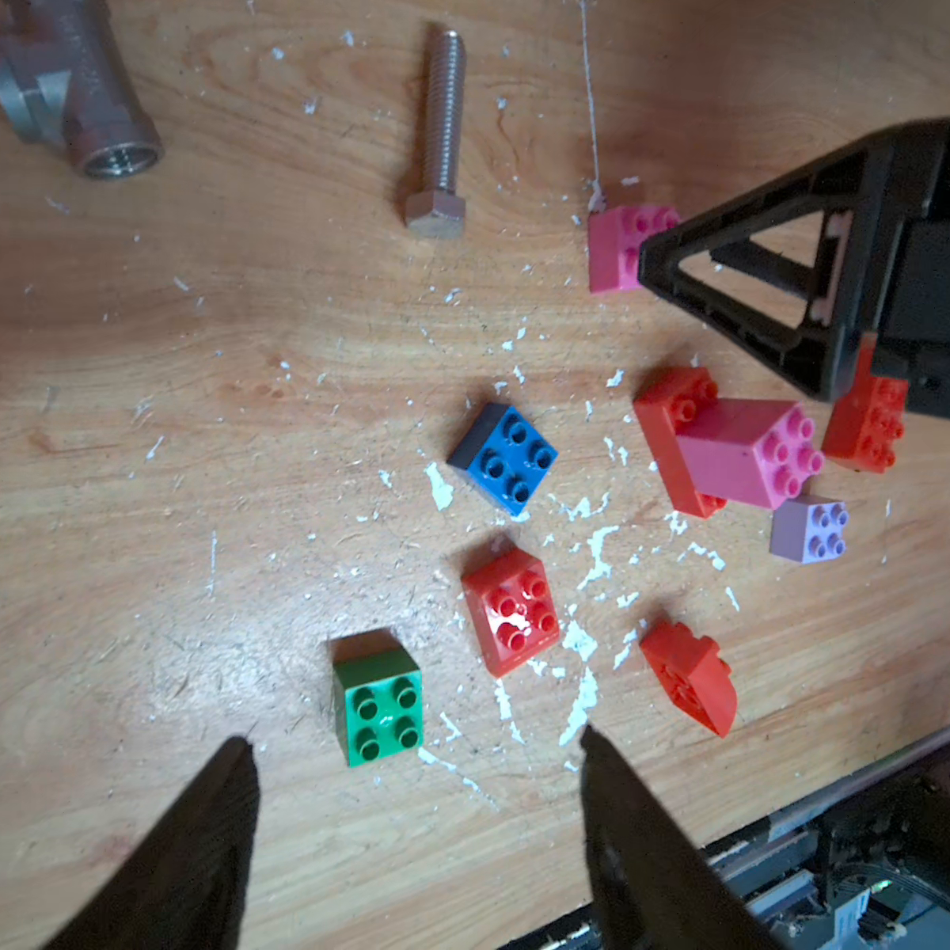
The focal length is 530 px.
Query: how far forward must the claw go to be level with the green brick at x=379, y=706
Report lengths in inches. Round it.
Result: 3 inches
Query: What forward advance puts the fingertips level with the metal pipe fitting at x=70, y=89, in inches? Round it.
Result: 4 inches
Query: Gripper pointing at the green brick at x=379, y=706 with under 1 inch of offset from its axis?
Result: no
